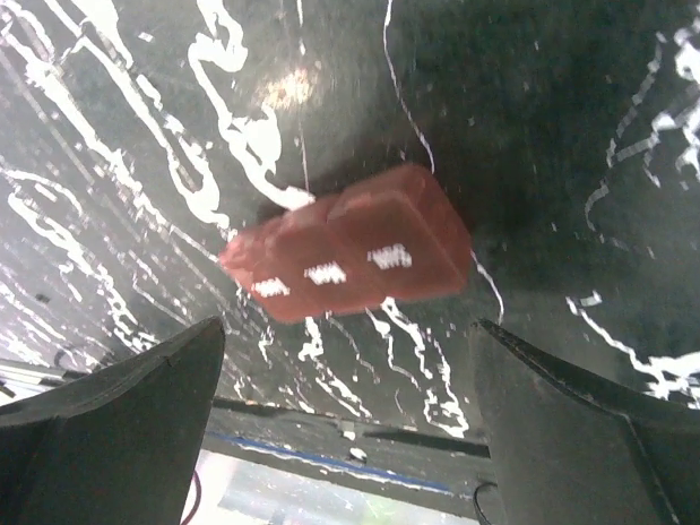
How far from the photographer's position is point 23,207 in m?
0.24

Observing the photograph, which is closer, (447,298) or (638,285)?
(638,285)

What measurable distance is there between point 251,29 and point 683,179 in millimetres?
115

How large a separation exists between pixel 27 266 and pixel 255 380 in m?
0.17

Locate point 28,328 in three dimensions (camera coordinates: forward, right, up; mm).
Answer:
(410, -302, -62)

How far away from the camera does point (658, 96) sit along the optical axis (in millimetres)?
96

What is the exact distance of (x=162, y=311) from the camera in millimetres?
273

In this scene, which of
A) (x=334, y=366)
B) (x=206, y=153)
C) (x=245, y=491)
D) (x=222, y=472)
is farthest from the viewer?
(x=245, y=491)

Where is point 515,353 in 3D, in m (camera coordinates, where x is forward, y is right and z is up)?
(0.108, 0.040, -0.022)

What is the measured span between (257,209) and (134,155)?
0.05 m

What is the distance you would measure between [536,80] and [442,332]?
11.0cm

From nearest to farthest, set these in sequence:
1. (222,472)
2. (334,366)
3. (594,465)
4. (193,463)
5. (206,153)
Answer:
1. (594,465)
2. (193,463)
3. (206,153)
4. (334,366)
5. (222,472)

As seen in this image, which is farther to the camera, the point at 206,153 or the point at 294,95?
the point at 206,153

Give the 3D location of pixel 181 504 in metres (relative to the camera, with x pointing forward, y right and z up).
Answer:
(0.112, -0.043, -0.062)

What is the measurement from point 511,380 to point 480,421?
5.44 inches

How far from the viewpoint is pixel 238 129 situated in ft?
0.47

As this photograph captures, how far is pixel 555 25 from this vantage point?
93mm

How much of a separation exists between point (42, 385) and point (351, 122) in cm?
67.2

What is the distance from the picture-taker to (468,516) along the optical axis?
1.169ft

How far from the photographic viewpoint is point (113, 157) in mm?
179

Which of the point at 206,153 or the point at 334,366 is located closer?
the point at 206,153

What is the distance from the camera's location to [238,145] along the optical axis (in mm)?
150

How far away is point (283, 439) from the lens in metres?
0.39
